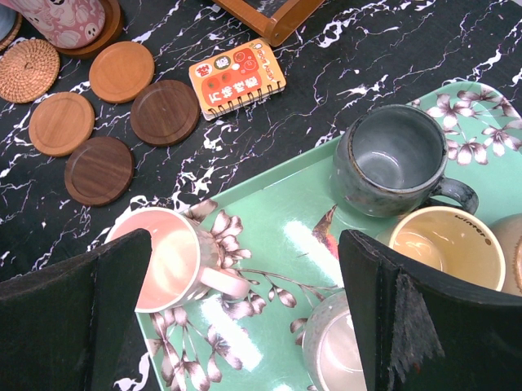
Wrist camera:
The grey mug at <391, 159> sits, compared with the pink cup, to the right in the photo.
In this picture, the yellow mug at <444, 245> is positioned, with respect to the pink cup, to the right.
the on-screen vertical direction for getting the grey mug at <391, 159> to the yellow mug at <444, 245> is down
